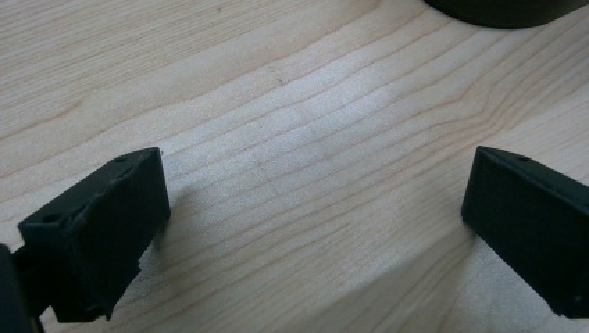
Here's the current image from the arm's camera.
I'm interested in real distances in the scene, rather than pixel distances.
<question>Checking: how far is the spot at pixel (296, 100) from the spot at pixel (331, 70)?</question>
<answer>around 20 millimeters</answer>
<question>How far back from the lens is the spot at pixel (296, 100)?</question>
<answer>around 112 millimeters</answer>
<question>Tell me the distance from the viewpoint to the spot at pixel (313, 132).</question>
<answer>around 108 millimeters</answer>
